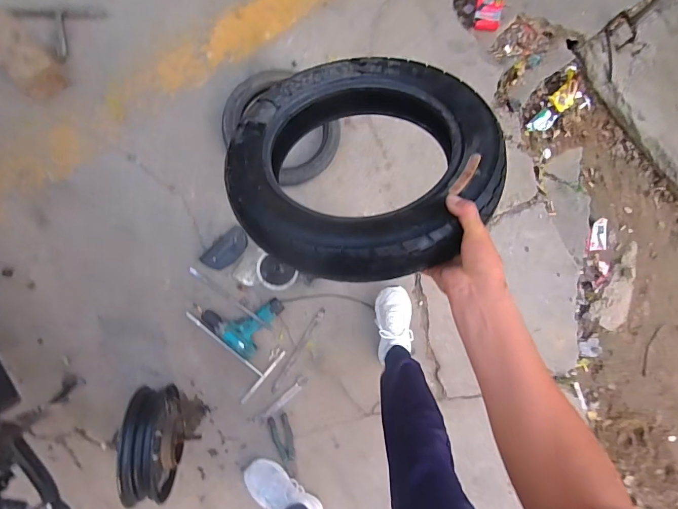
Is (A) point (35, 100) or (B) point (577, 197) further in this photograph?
(B) point (577, 197)

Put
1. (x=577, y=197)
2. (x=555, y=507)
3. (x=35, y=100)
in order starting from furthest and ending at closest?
1. (x=577, y=197)
2. (x=35, y=100)
3. (x=555, y=507)

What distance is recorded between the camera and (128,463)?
788 mm

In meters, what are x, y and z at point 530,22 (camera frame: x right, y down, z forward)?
(0.679, -0.820, 1.323)

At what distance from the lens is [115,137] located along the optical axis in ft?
3.522

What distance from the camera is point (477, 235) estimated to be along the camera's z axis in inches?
15.93

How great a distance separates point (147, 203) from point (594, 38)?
1612mm

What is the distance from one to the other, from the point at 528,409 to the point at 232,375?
904 mm

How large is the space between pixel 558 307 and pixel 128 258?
1396mm

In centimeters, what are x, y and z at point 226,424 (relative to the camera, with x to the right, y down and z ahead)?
(-32.2, 48.6, 107.2)

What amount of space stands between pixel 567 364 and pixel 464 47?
1.132m

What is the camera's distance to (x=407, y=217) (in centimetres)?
43.4

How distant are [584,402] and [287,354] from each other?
3.504 ft

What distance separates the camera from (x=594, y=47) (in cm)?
133.5

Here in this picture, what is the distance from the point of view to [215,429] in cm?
106.5

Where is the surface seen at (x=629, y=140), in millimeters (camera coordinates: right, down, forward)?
(1071, -420, 1380)

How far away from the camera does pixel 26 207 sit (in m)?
1.025

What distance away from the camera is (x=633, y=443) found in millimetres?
1352

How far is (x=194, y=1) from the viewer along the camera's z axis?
1.130 meters

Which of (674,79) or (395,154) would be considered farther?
(674,79)

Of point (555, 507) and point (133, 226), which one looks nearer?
point (555, 507)

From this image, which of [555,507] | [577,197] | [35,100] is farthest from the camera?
[577,197]

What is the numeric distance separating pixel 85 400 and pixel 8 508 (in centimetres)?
29.6
